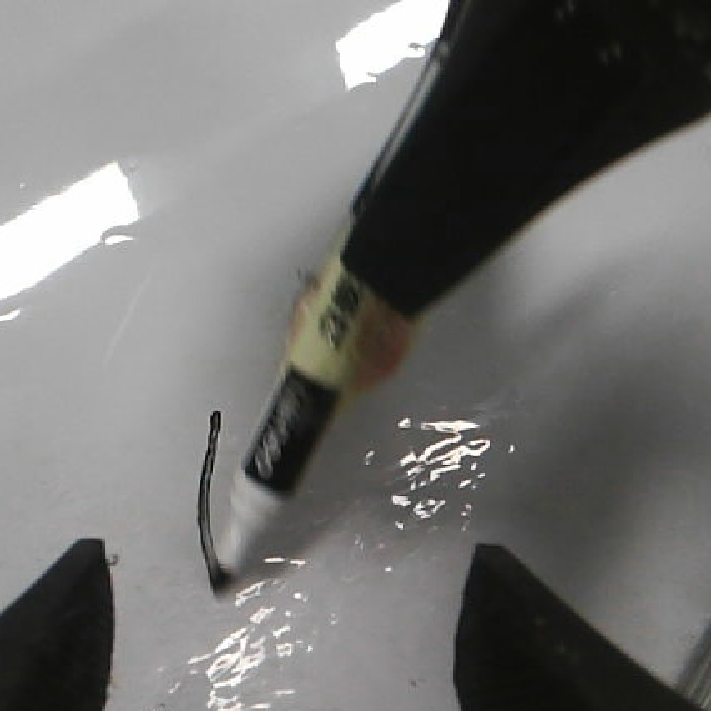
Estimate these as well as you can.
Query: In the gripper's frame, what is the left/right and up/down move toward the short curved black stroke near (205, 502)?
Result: left 18 millimeters; down 28 millimeters
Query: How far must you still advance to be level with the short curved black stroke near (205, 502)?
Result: roughly 77 millimeters
